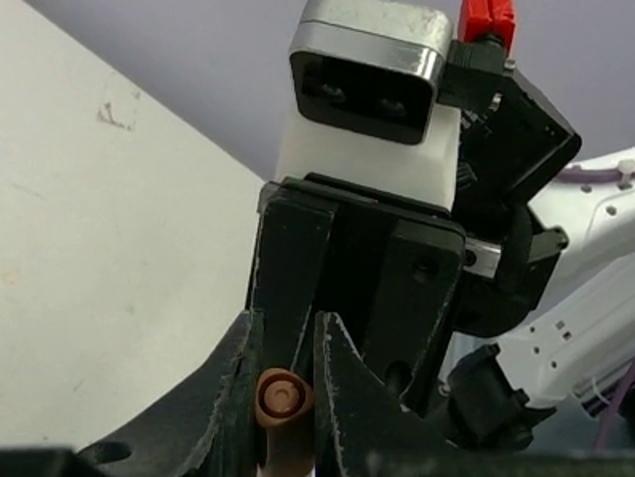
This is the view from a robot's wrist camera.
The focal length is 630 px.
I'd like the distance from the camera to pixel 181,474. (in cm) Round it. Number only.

6

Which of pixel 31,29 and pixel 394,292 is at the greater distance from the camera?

pixel 31,29

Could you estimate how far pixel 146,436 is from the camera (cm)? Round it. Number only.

8

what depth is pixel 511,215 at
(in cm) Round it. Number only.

28

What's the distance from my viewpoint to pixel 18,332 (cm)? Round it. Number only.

48

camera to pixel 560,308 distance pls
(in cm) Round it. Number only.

52

